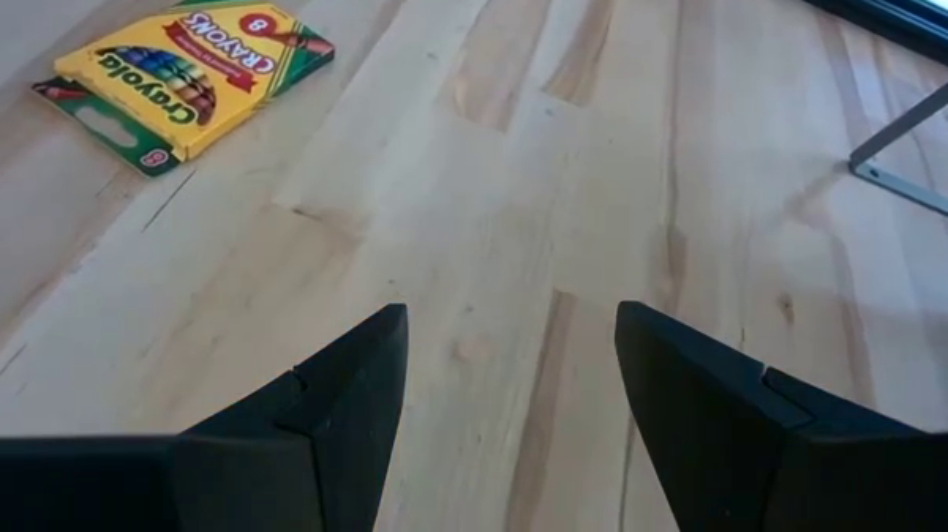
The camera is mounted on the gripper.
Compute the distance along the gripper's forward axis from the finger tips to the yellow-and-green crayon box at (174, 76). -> Estimated 14.3 cm.
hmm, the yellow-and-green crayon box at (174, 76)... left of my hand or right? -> I'm going with left.
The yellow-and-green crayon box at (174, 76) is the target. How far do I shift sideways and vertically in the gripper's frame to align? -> You'd move 14.5 cm to the left and 4.6 cm up.
